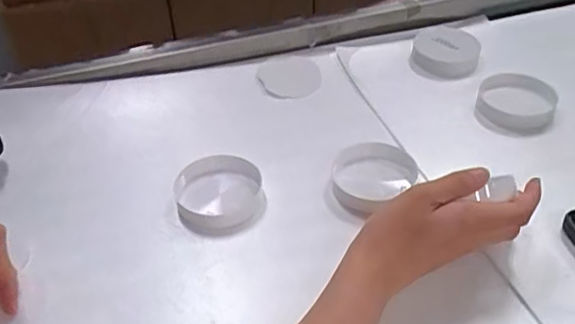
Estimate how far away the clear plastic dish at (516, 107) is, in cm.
57.5
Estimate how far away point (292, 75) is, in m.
0.632
